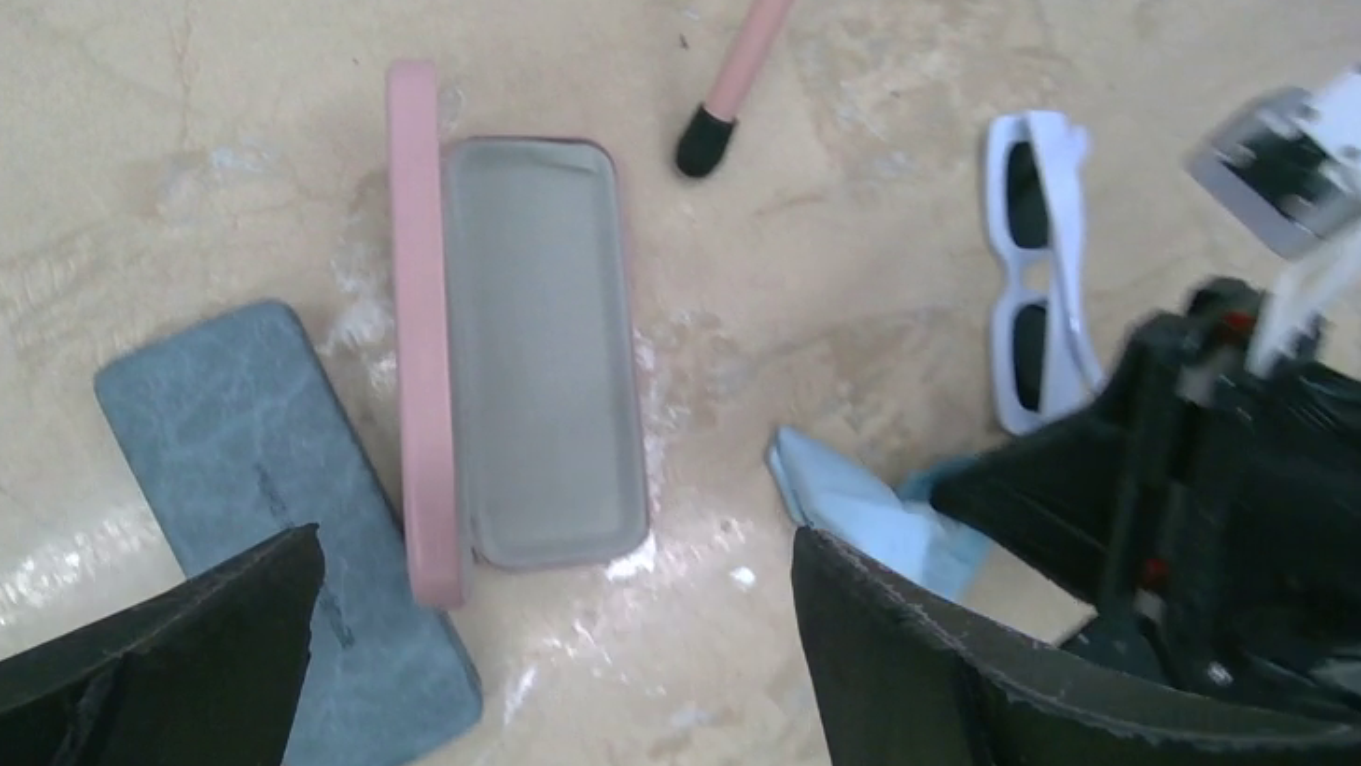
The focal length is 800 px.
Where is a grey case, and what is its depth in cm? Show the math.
Location: (221, 404)
Edge pixels: (182, 331), (401, 765)
Size in the image = sqrt((401 - 182)^2 + (765 - 331)^2) = 486 px
Actual size ≈ 15.7 cm
Distance from the camera = focal length * actual size / size in the image = 800 * 15.7 / 486 = 25.8 cm
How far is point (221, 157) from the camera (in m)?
0.29
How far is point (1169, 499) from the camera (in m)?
0.24
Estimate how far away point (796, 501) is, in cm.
32.9
